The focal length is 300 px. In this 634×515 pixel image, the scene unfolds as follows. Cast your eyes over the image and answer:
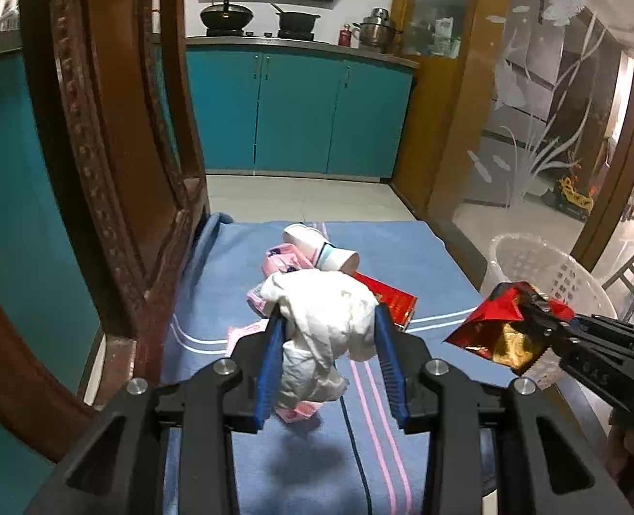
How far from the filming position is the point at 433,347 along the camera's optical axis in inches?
12.44

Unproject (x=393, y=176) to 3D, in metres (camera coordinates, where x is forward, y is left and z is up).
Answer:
(1.797, -0.481, 0.510)

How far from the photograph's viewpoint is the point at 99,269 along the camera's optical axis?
0.503ft

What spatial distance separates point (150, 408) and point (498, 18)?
1385 mm

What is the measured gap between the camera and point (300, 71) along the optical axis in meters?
1.317

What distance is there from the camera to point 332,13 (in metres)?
1.483

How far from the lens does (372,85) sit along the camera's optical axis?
4.610 ft

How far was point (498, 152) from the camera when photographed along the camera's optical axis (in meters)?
0.896

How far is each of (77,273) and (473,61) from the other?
5.306 ft

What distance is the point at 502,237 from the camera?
444 millimetres

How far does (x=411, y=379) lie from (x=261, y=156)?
5.413 feet

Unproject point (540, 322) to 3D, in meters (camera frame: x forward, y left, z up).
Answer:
(0.152, -0.145, -0.046)

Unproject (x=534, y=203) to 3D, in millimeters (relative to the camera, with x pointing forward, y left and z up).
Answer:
(750, -691, 162)

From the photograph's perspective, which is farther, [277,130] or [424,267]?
[277,130]

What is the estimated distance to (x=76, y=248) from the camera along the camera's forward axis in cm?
14.3

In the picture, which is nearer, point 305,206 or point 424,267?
point 424,267

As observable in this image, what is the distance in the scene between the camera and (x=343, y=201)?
155.3cm

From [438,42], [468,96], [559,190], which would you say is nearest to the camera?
[559,190]

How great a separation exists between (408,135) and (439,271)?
1394 millimetres

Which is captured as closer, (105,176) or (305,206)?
(105,176)

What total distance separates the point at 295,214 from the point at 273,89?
0.675 meters

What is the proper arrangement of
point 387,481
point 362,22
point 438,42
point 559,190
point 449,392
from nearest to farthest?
point 449,392 → point 387,481 → point 559,190 → point 438,42 → point 362,22

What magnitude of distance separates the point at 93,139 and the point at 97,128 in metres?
0.010
